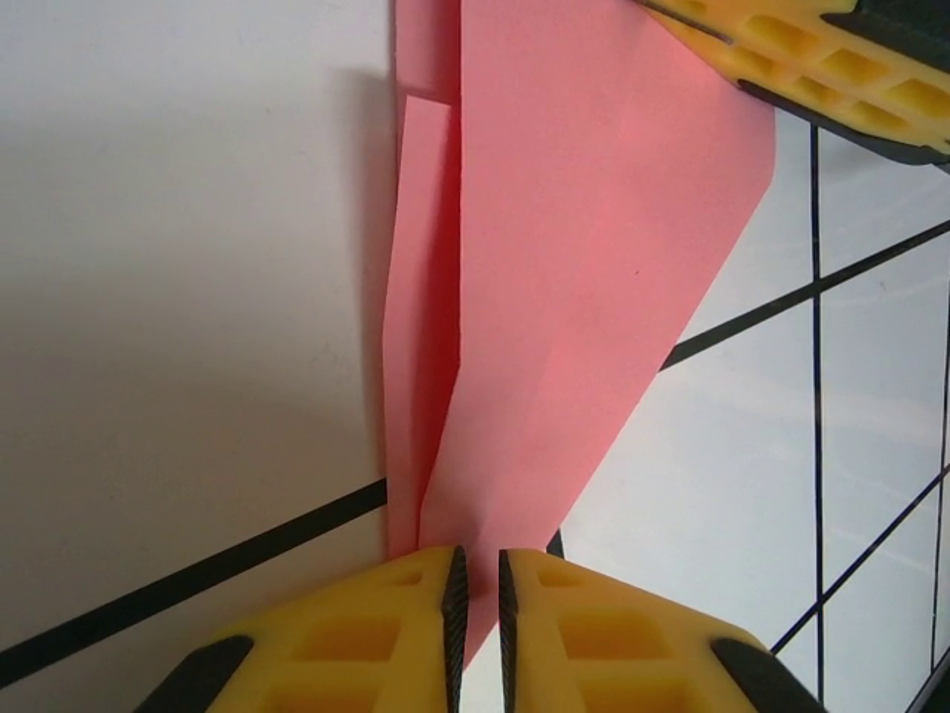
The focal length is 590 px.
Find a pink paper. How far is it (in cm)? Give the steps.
Position in the image: (420, 326)
Edge pixels: (419, 514), (422, 100)
Size in the image = sqrt((422 - 419)^2 + (514 - 100)^2) = 414 px
True size ≈ 6.0 cm
Distance = focal length * true size / size in the image = 590 * 6.0 / 414 = 8.6 cm
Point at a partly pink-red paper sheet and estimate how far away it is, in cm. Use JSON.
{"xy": [618, 164], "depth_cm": 10.4}
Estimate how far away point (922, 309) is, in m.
0.200
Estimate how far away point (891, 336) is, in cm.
18.7
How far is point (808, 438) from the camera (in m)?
0.163
